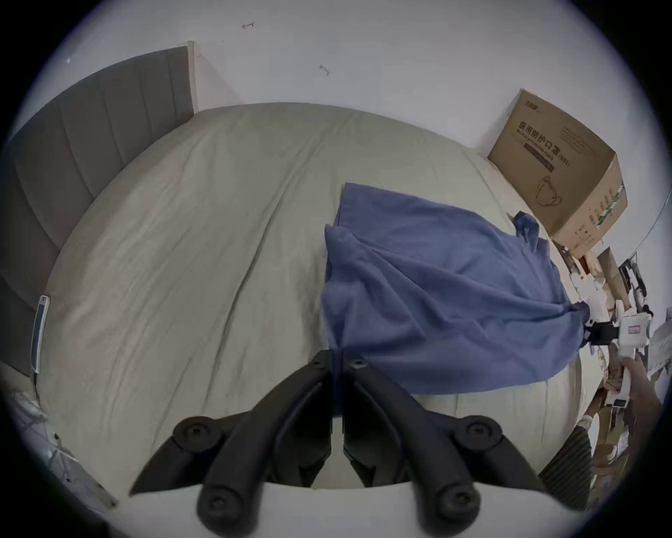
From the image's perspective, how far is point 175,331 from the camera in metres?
0.148

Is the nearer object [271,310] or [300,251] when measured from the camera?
[271,310]

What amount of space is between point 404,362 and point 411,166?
42.3cm

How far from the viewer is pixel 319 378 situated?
0.258ft

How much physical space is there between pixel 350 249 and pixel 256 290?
108mm

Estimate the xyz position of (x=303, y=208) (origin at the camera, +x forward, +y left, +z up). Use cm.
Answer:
(26.0, 4.5, 8.4)

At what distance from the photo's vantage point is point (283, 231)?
0.766ft

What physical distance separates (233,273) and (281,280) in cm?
5.3

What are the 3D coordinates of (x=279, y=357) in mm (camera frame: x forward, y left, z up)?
(159, 50, -76)

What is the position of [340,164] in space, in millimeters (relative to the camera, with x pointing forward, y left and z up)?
(345, -7, 201)

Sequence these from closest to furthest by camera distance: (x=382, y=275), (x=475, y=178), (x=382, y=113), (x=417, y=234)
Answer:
(x=382, y=275), (x=417, y=234), (x=475, y=178), (x=382, y=113)

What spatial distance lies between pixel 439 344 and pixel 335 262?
138mm

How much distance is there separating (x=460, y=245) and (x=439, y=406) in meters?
0.228

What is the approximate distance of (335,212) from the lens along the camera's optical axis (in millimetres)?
265

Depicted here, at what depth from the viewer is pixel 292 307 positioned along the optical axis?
0.185m

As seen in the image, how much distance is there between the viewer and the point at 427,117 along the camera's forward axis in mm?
676

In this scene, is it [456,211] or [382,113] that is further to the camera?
[382,113]

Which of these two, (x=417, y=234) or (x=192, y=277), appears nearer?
(x=192, y=277)

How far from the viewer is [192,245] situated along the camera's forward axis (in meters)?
0.203

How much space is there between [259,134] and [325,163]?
22.9cm

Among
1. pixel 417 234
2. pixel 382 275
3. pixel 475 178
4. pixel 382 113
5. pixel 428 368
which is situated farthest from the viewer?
pixel 382 113

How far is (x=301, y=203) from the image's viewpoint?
0.869 ft

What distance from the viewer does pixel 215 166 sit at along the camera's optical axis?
30.0 cm
